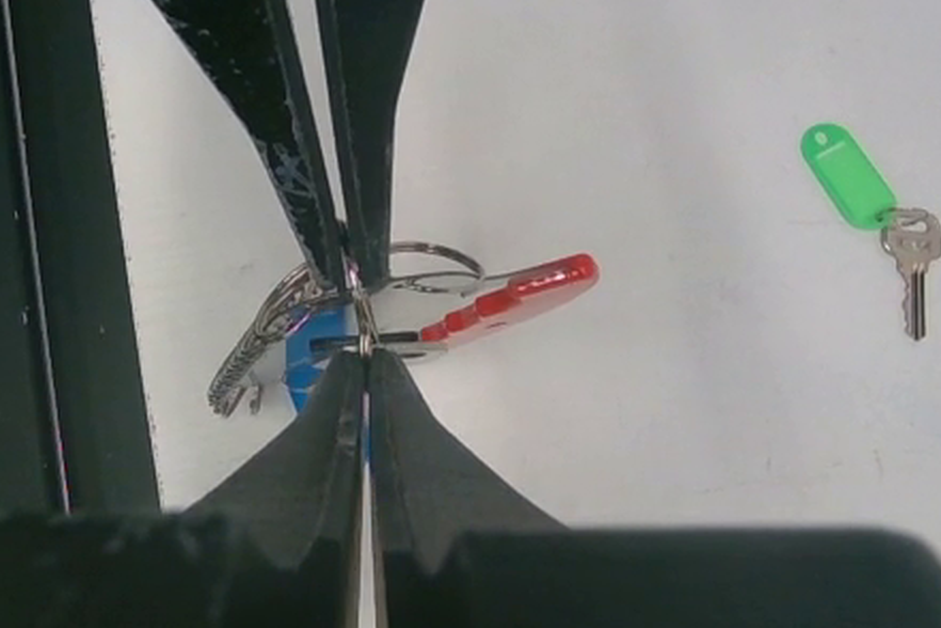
Distance between end-effector fingertips and the green-tagged key at (x=833, y=154)?
Options: 18.1 centimetres | 41.4 centimetres | 27.4 centimetres | 12.0 centimetres
27.4 centimetres
how much further forward from the jaw tips to the thin silver key at (x=914, y=240)
Options: 14.1 centimetres | 7.3 centimetres
14.1 centimetres
Is the gripper more to the left than the thin silver key at (x=914, y=240) is?
Options: No | Yes
Yes
